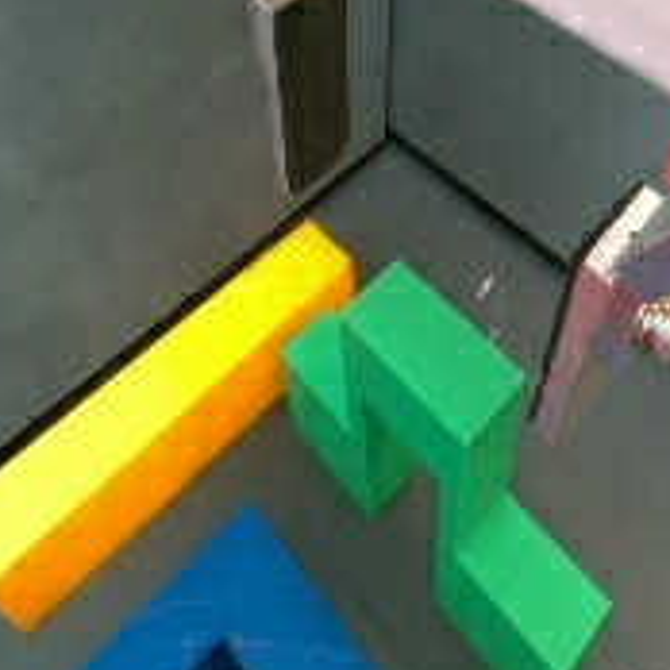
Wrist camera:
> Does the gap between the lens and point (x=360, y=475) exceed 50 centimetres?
nope
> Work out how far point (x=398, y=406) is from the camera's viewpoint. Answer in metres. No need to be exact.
0.21 metres.
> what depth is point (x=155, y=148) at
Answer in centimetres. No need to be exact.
Approximately 35 centimetres.
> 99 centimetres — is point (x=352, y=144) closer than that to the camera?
yep
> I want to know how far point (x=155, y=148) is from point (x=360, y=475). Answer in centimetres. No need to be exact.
Approximately 19 centimetres.
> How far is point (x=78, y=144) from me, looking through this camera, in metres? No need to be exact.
It's roughly 0.33 metres from the lens.
